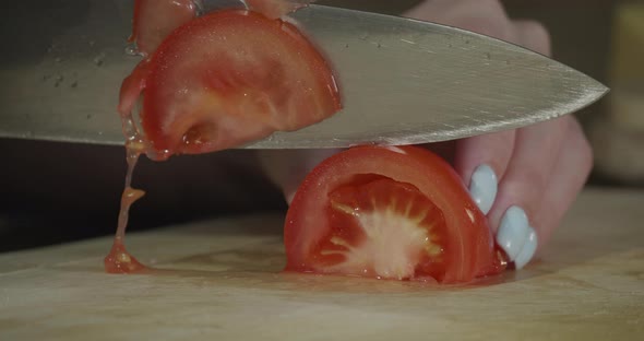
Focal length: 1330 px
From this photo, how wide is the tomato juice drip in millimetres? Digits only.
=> 6
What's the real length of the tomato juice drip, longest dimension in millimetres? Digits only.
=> 46
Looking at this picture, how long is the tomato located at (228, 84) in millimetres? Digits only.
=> 61
